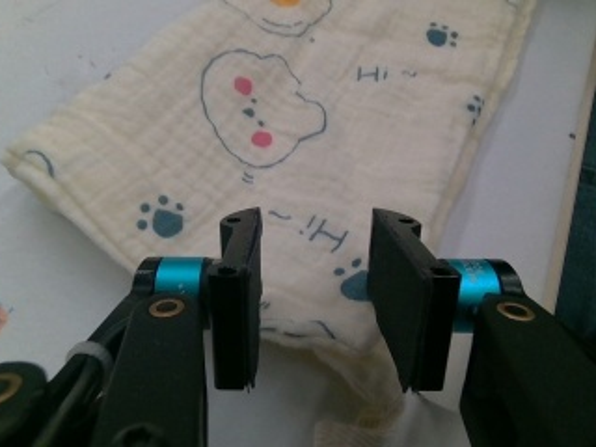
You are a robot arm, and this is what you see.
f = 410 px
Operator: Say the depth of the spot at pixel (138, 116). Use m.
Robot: The depth is 0.149 metres.
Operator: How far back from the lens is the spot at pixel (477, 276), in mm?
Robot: 80 millimetres from the camera.
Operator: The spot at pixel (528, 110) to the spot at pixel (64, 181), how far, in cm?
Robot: 18.9 centimetres
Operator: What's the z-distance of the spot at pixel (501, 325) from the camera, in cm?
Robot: Approximately 6.8 centimetres.
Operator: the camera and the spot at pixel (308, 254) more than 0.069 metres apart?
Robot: yes
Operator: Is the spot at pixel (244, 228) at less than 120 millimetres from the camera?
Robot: yes
